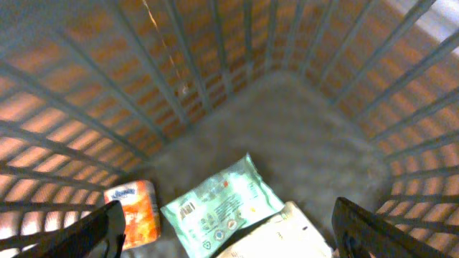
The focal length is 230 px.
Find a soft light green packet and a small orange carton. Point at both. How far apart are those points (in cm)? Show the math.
Soft light green packet: pixel (233, 200), depth ≈ 26.4 cm
Small orange carton: pixel (134, 193), depth ≈ 28.2 cm
Difference across the image ≈ 12.0 cm
Depth difference = 28.2 − 26.4 = 1.8 cm
Distance = √(difference across the image² + depth difference²) = √(12.0² + 1.8²) = 12.1 cm
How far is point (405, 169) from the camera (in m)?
0.265
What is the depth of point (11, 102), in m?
0.150
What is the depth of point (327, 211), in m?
0.290
